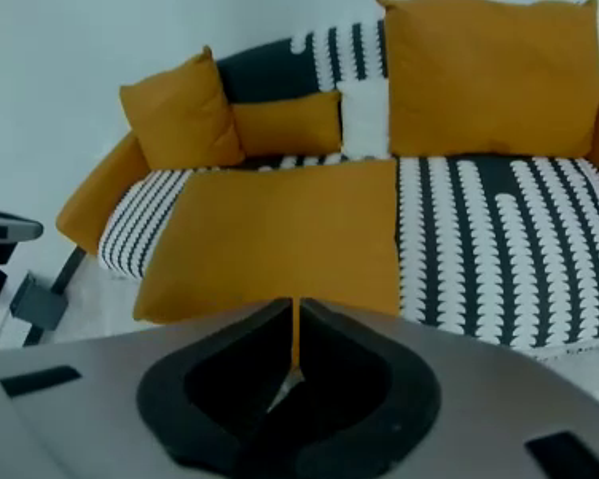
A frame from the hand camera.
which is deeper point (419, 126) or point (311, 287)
Point (419, 126).
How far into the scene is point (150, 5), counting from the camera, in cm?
Roughly 48.3 cm.
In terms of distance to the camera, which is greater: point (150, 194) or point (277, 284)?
Point (150, 194).
